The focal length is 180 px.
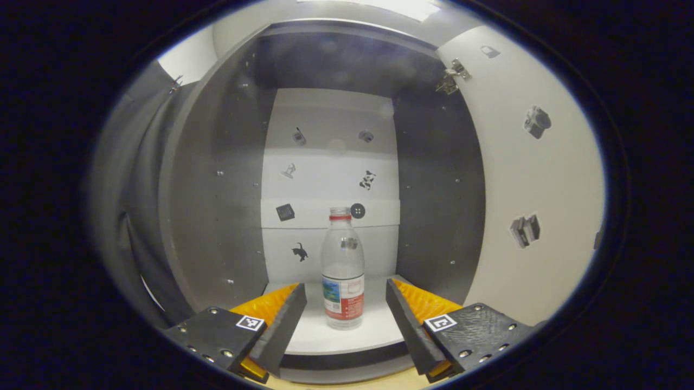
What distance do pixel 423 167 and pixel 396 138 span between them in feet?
0.549

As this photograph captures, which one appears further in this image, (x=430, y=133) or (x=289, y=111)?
(x=289, y=111)

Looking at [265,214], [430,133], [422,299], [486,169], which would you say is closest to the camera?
[422,299]

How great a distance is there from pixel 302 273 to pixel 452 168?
0.420 meters

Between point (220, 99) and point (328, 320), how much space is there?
15.58 inches

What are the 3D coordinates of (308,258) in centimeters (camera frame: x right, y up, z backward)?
(-8.9, -16.7, -38.5)

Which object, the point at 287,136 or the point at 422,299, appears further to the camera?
the point at 287,136

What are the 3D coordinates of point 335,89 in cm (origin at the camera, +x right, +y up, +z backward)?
(-3.0, 36.8, -42.7)

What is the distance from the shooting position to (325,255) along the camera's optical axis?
0.716 feet

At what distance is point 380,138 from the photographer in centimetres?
45.8

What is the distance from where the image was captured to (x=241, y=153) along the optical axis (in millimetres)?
242

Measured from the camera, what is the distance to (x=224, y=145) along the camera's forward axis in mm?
178

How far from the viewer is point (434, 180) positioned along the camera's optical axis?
31.6 cm

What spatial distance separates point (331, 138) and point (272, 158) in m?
0.162

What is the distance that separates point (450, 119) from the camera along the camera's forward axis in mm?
252

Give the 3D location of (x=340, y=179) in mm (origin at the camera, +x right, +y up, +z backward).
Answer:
(-13, 49, -422)

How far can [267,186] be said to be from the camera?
0.382 m

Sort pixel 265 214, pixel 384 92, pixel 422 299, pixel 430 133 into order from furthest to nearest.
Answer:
pixel 384 92
pixel 265 214
pixel 430 133
pixel 422 299

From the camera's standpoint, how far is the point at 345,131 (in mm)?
437

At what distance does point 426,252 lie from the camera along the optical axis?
0.329m

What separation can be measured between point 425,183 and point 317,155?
0.265 m

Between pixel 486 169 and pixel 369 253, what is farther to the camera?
pixel 369 253

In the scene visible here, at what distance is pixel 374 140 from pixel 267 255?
0.446 metres
